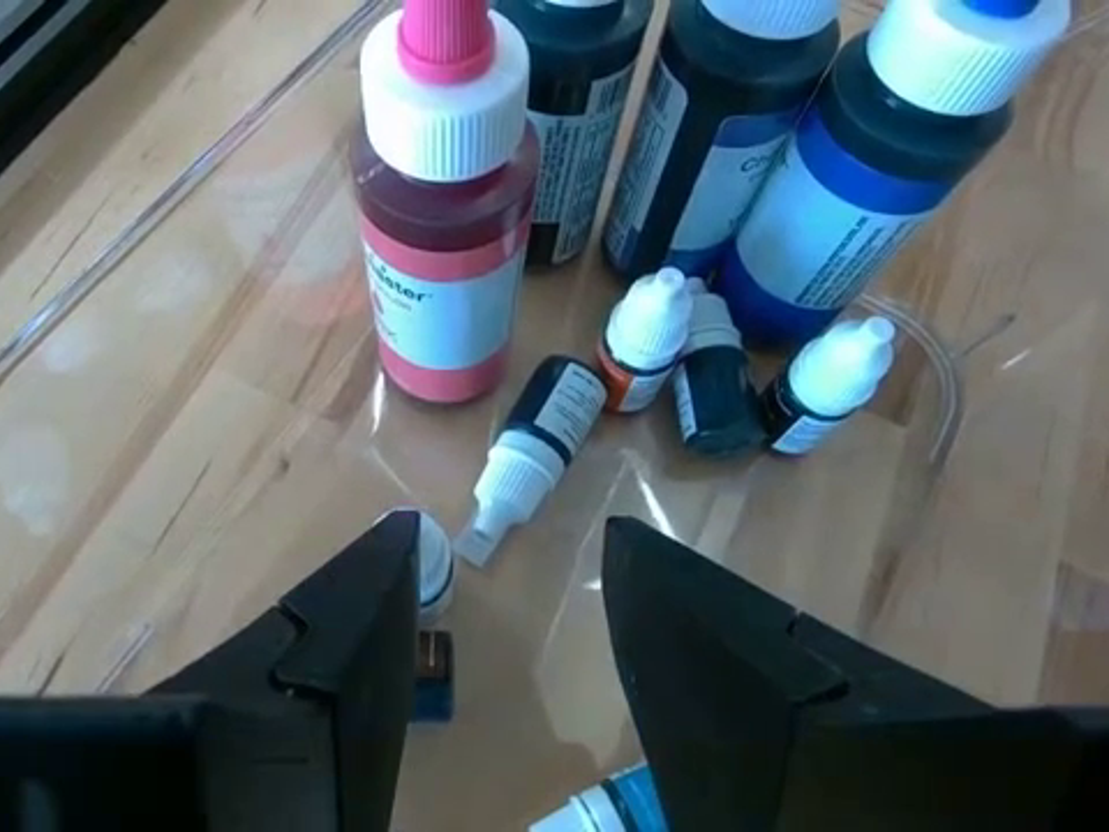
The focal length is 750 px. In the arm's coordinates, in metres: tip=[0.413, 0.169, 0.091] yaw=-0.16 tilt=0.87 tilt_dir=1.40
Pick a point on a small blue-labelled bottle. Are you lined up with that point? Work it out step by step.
Small blue-labelled bottle: at (906, 119)
Where the gripper would land if lowered vertically: (500, 667)
Offset right in the picture ≈ 0.070 m
Offset up in the picture ≈ 0.074 m
Picture right, in the arm's axes = (cos(yaw), sin(yaw)) = (cos(-0.16), sin(-0.16)) = (0.987, -0.159)
Picture up, in the arm's axes = (-sin(yaw), cos(yaw)) = (0.159, 0.987)
Move = offset right · picture right + offset up · picture up = 0.070 · (0.987, -0.159) + 0.074 · (0.159, 0.987) = (0.081, 0.062) m
New position = tip + move = (0.413, 0.169) + (0.081, 0.062) = (0.494, 0.231) m
Length of the move = √(0.081² + 0.062²) = 0.102 m
Lined up (within 0.02 m)? 0.102 ≥ 0.02, so no
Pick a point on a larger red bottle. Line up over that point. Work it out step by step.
Larger red bottle: at (444, 149)
Where the gripper would land if lowered vertically: (500, 667)
Offset right in the picture ≈ -0.012 m
Offset up in the picture ≈ 0.059 m
Picture right, in the arm's axes = (cos(yaw), sin(yaw)) = (cos(-0.16), sin(-0.16)) = (0.987, -0.159)
Picture up, in the arm's axes = (-sin(yaw), cos(yaw)) = (0.159, 0.987)
Move = offset right · picture right + offset up · picture up = -0.012 · (0.987, -0.159) + 0.059 · (0.159, 0.987) = (-0.002, 0.060) m
New position = tip + move = (0.413, 0.169) + (-0.002, 0.060) = (0.411, 0.229) m
Length of the move = √((-0.002)² + 0.060²) = 0.060 m
Lined up to begin with (within 0.02 m)? 0.060 ≥ 0.02, so no
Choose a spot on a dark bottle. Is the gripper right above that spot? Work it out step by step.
Dark bottle: at (747, 49)
Where the gripper would land if lowered vertically: (500, 667)
Offset right in the picture ≈ 0.045 m
Offset up in the picture ≈ 0.092 m
Picture right, in the arm's axes = (cos(yaw), sin(yaw)) = (cos(-0.16), sin(-0.16)) = (0.987, -0.159)
Picture up, in the arm's axes = (-sin(yaw), cos(yaw)) = (0.159, 0.987)
Move = offset right · picture right + offset up · picture up = 0.045 · (0.987, -0.159) + 0.092 · (0.159, 0.987) = (0.059, 0.084) m
New position = tip + move = (0.413, 0.169) + (0.059, 0.084) = (0.472, 0.253) m
Length of the move = √(0.059² + 0.084²) = 0.103 m
Lined up (within 0.02 m)? 0.103 ≥ 0.02, so no
